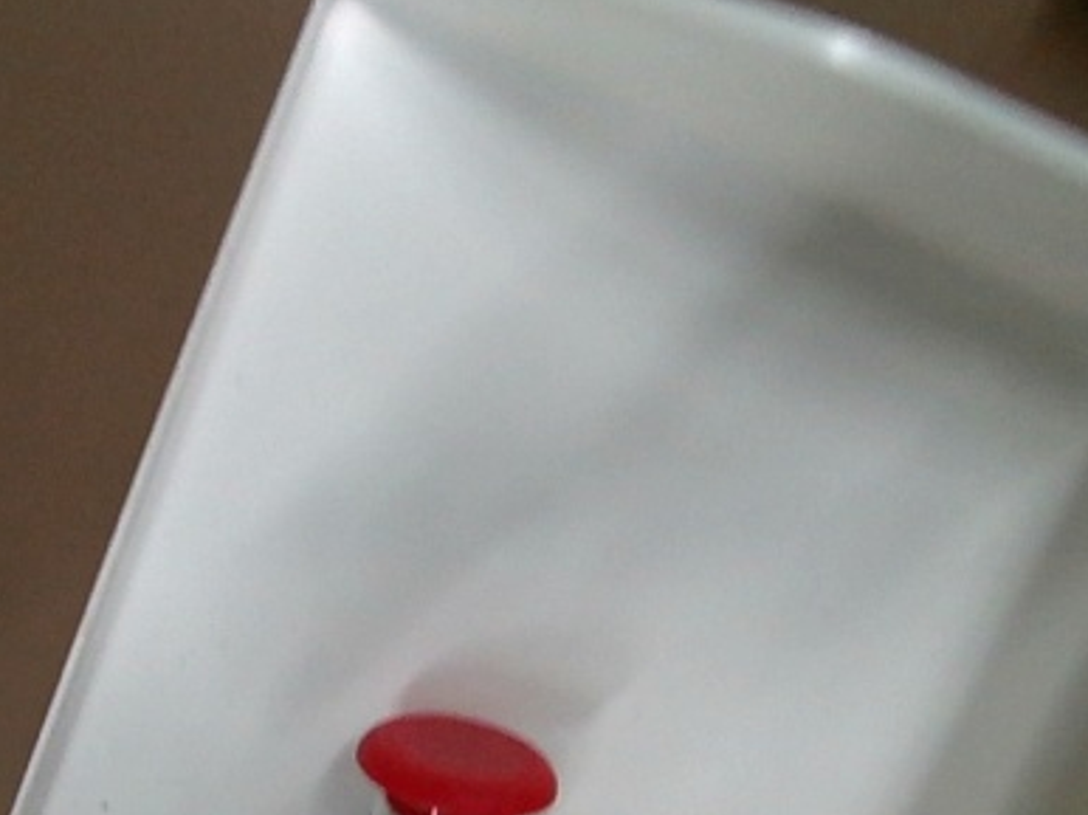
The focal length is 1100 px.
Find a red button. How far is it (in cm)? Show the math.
Position in the image: (460, 776)
Edges: (358, 750), (555, 799)
Size in the image = √((555 - 358)² + (799 - 750)²) = 203 px
Actual size ≈ 4.4 cm
Depth = focal length · actual size / size in the image = 1100 · 4.4 / 203 = 23.8 cm
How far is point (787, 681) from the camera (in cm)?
25.6
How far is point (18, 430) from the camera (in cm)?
36.1
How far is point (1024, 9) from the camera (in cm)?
35.4
